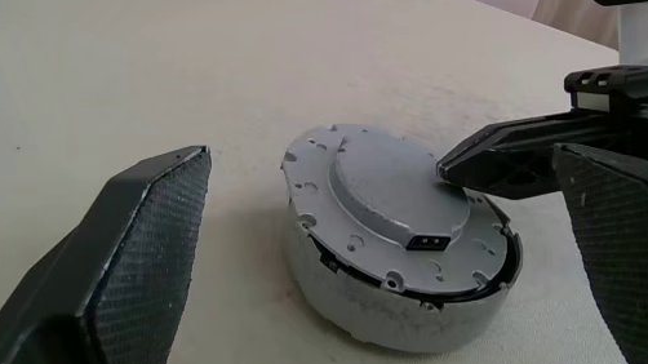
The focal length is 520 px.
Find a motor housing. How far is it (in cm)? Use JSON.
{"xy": [364, 300], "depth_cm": 15.1}
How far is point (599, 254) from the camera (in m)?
0.09
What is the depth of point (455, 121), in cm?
33.1
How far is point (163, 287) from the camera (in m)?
0.08
